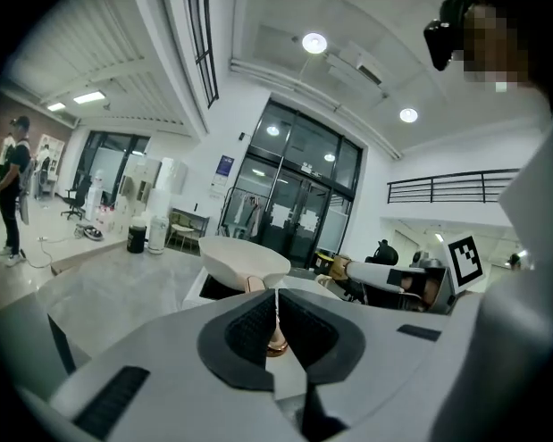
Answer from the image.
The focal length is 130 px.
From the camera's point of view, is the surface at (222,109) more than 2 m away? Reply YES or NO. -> YES
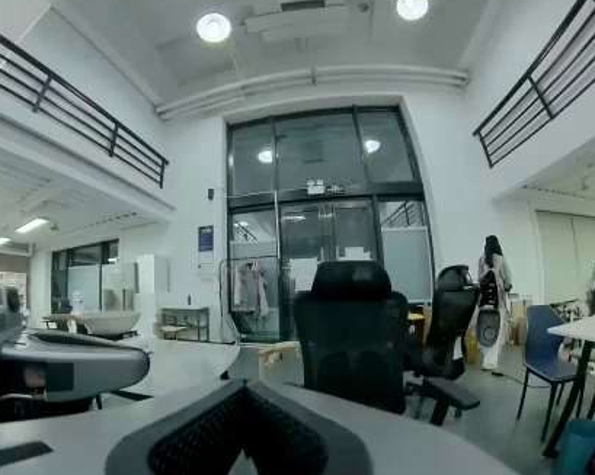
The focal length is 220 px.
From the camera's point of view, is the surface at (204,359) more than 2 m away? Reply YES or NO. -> NO
